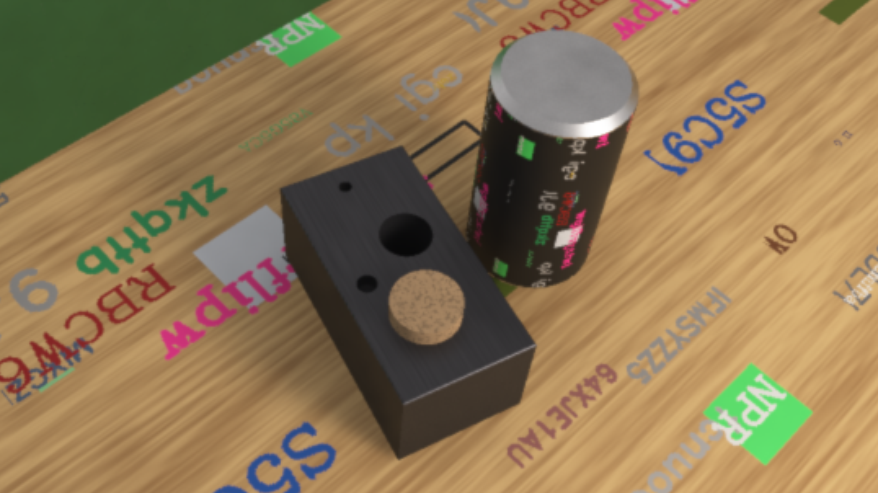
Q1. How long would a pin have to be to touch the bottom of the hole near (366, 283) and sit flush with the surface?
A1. around 7 millimetres

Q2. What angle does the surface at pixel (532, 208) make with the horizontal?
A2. around 90 deg

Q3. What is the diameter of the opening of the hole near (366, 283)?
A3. around 10 millimetres

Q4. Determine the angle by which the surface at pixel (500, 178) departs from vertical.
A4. around 0 deg

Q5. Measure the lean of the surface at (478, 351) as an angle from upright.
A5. around 90 deg

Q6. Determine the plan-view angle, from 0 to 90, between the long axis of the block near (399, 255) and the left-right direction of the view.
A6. around 62 deg

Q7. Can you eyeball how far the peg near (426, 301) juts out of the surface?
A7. around 9 millimetres

